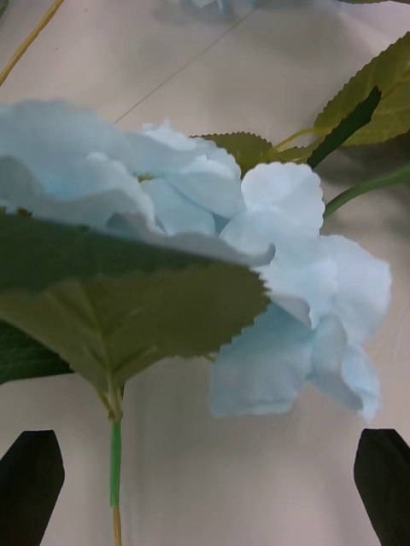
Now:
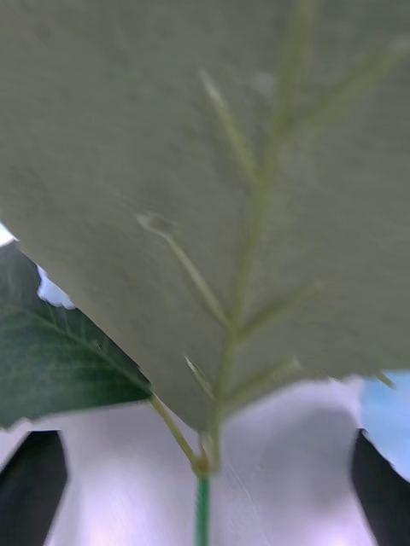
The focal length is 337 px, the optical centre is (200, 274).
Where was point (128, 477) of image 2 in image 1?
[80, 426]
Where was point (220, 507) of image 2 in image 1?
[141, 445]
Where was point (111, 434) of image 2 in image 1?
[69, 397]
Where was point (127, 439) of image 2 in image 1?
[80, 400]
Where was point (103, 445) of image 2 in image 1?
[64, 404]
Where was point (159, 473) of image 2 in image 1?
[101, 423]
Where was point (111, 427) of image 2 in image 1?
[69, 392]
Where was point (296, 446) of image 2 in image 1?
[193, 404]
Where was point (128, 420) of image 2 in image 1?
[80, 386]
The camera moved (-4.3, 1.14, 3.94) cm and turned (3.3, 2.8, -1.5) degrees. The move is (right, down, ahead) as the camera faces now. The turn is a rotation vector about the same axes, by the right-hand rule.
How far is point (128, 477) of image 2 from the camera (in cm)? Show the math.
Same point in image 1: (80, 426)
Lens distortion: small
With the camera's turn undone = (80, 426) rotated by (-3.3, -2.8, 1.5) degrees = (53, 450)
Parallax in x = 53 - 128 = -75 px
Pixels from centre = 53 - 200 = -147 px
Depth = (focal length * move right - pixels from centre * move ahead) / parallax = (337 * (-4.3) - (-147) * 3.94) / (-75) = (-1449.1 - (-579.18)) / (-75) = -869.92 / (-75) = 11.6 cm
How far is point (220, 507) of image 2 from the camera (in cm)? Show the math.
Same point in image 1: (141, 445)
Lens distortion: small
With the camera's turn undone = (141, 445) rotated by (-3.3, -2.8, 1.5) degrees = (117, 470)
Parallax in x = 117 - 220 = -103 px
Pixels from centre = 117 - 200 = -83 px
Depth = (focal length * move right - pixels from centre * move ahead) / parallax = (337 * (-4.3) - (-83) * 3.94) / (-103) = (-1449.1 - (-327.02)) / (-103) = -1122.08 / (-103) = 10.9 cm
